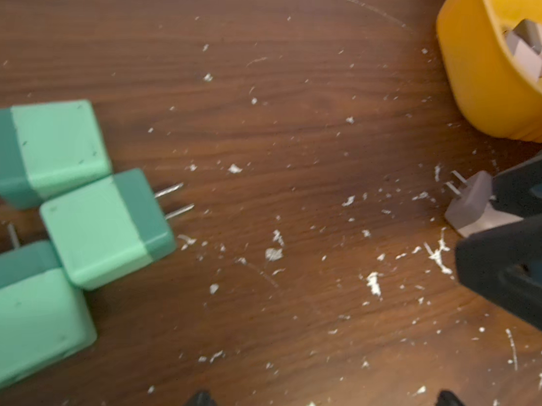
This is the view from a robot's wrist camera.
1. If the gripper needs to retreat from the teal plug at pixel (x=105, y=223), does it go left or right from the camera's viewpoint?
Right
2. To move the teal plug at pixel (x=105, y=223) toward the middle of the image, do I slide it right or left?
Right
